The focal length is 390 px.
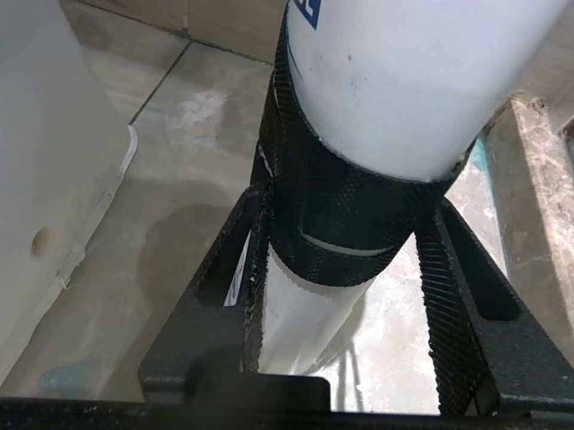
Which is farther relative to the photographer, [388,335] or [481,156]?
[481,156]

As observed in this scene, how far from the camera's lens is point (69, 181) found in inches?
9.06

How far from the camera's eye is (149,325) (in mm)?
233

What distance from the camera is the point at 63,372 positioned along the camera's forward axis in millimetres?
210

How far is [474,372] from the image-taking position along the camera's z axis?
0.07m

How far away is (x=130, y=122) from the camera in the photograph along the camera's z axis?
323mm

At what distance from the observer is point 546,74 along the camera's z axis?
332 millimetres

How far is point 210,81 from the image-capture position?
37.3cm

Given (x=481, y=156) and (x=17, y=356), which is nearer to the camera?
(x=17, y=356)

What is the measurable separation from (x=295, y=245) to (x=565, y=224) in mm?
283

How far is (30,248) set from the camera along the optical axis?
0.20 meters

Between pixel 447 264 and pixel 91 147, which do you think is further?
pixel 91 147

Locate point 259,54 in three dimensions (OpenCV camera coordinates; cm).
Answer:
(-2.8, -16.6, 39.9)

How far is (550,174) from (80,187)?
0.37m

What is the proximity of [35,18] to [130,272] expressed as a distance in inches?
5.69

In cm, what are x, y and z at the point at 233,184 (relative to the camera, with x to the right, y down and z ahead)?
(-4.2, -2.5, 30.7)

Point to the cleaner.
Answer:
(401, 83)

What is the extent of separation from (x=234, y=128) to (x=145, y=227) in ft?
0.40
